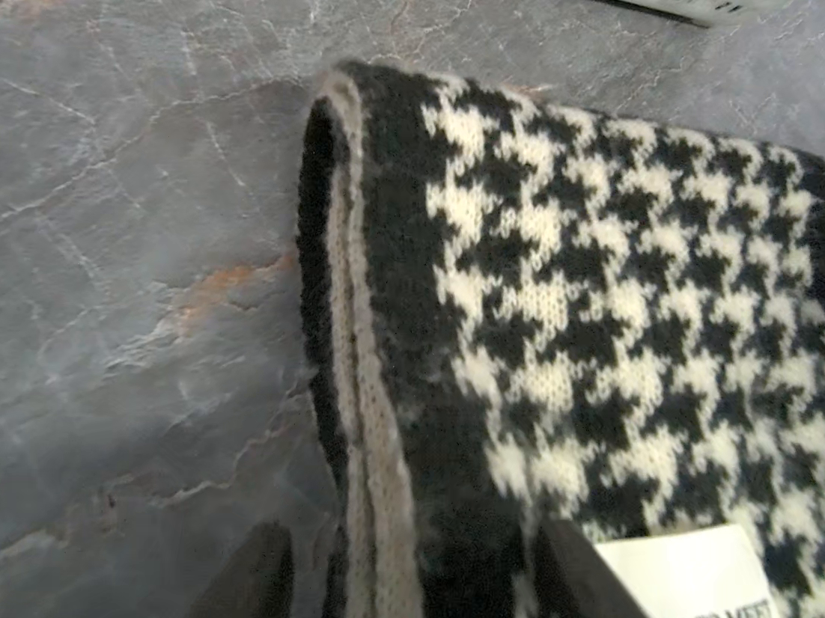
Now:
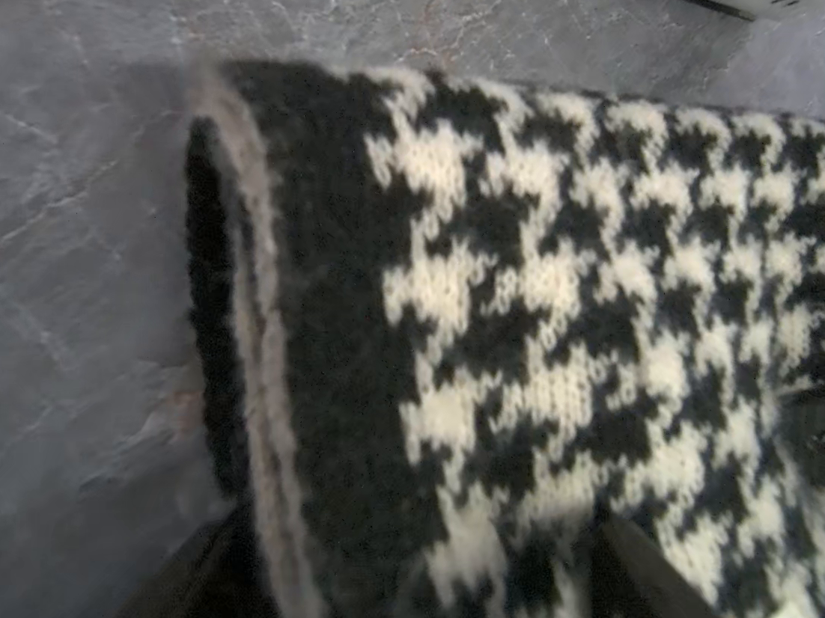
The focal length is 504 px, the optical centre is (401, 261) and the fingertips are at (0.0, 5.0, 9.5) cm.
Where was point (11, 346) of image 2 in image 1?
[59, 265]
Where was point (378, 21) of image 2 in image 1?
[350, 33]
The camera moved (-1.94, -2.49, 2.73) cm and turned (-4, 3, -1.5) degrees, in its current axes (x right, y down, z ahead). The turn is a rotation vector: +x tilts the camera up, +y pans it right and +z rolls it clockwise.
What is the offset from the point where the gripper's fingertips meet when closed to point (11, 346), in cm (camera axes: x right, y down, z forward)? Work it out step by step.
Same point in image 1: (59, 265)
Lens distortion: small
Without the rotation = (59, 265) rotated by (4, -3, 1.5) degrees = (19, 220)
Disparity in y = 220 - 346 = -126 px
Pixels from centre = 220 - 261 = -41 px
Depth = (focal length * move down - pixels from centre * move ahead) / disparity = (504 * (-2.49) - (-41) * 2.73) / (-126) = (-1254.96 - (-111.93)) / (-126) = -1143.03 / (-126) = 9.1 cm
Right of the camera = (x - centre x) * depth / focal length = (11 - 401) * 9.1 / 504 = -7.0 cm
Down from the camera = (y - centre y) * depth / focal length = (346 - 261) * 9.1 / 504 = 1.5 cm
From the fingertips = (right, down, depth) - fingertips = (-7.0, 1.5, 9.1) - (0.0, 5.0, 9.5) = (-7.0, -3.5, -0.4) cm
Between the fingers? no
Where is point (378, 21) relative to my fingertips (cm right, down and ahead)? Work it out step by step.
Same point in image 1: (350, 33)
Lens distortion: small
Without the rotation = (350, 33) rotated by (4, -3, 1.5) degrees = (328, -14)
Disparity in x = 328 - 378 = -50 px
Pixels from centre = 328 - 401 = -73 px
Depth = (focal length * move right - pixels from centre * move ahead) / disparity = (504 * (-1.94) - (-73) * 2.73) / (-50) = (-977.76 - (-199.29)) / (-50) = -778.47 / (-50) = 15.6 cm
Right of the camera ~ -0.7 cm
Down from the camera ~ -7.0 cm
From the fingertips = (right, down, depth) - fingertips = (-0.7, -7.0, 15.6) - (0.0, 5.0, 9.5) = (-0.7, -12.0, 6.1) cm
Between the fingers? no
